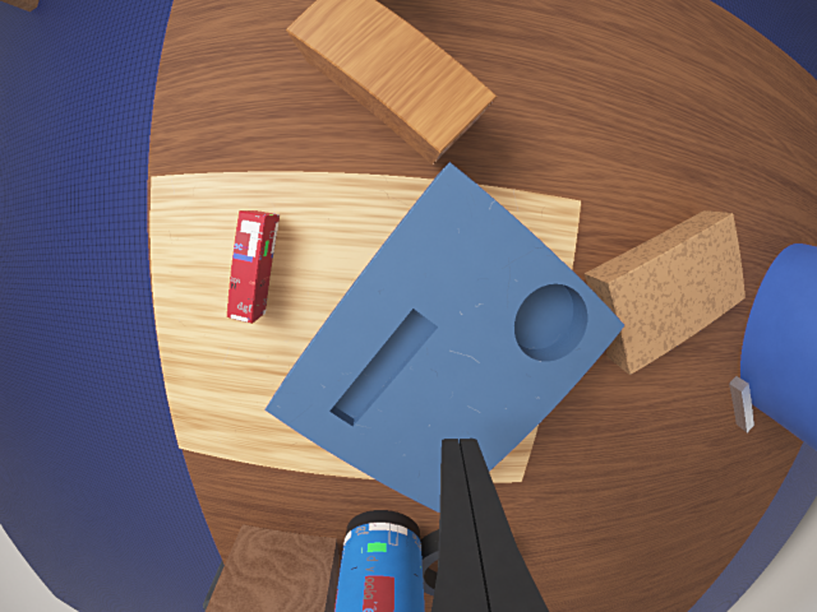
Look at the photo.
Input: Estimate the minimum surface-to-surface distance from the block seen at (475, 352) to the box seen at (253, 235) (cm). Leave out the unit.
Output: 3.4
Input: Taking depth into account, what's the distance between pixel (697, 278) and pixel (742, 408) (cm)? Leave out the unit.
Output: 18.4
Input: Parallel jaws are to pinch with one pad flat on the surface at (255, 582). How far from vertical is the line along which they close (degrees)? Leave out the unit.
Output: 90
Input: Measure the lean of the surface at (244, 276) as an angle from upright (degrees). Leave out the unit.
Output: 90
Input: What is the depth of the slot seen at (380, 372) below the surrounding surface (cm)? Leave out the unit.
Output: 0.8
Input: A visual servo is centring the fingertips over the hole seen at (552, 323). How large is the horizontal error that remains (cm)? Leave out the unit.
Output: 6.6
